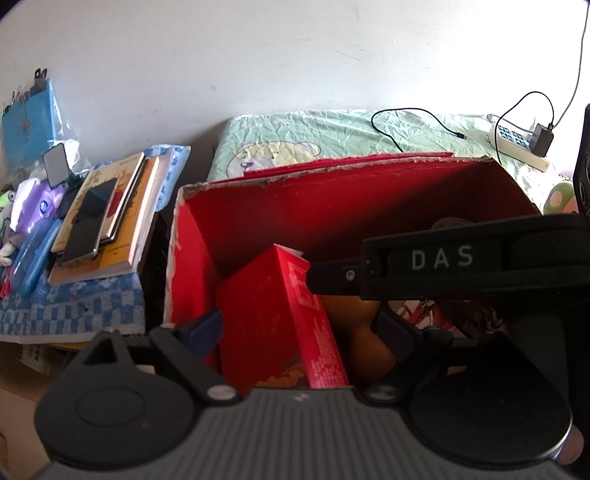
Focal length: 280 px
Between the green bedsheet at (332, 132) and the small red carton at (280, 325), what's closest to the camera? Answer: small red carton
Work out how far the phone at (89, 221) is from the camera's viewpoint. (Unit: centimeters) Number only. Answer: 30.9
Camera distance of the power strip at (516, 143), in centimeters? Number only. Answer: 43.1
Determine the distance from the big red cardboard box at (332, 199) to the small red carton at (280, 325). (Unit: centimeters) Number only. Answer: 10.8
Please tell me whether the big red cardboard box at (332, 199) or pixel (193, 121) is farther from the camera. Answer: pixel (193, 121)
